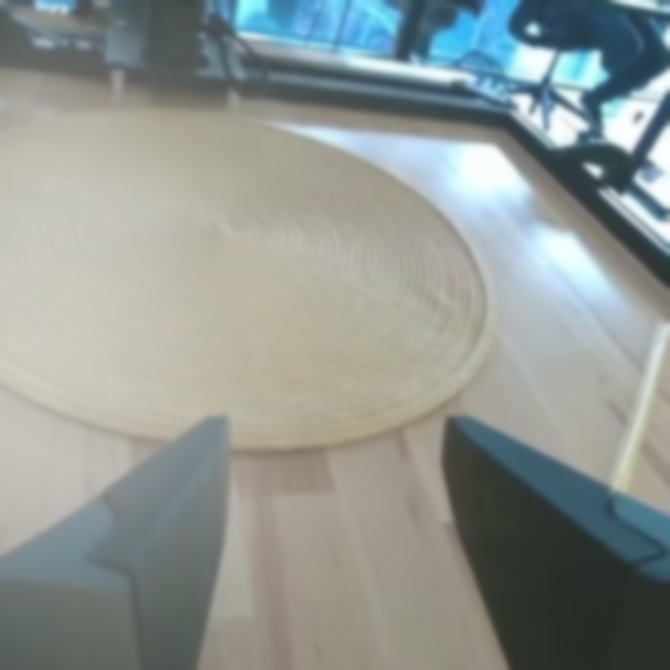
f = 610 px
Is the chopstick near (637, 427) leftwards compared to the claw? no
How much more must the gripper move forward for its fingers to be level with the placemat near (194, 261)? 24.6 centimetres
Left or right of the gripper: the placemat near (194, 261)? left
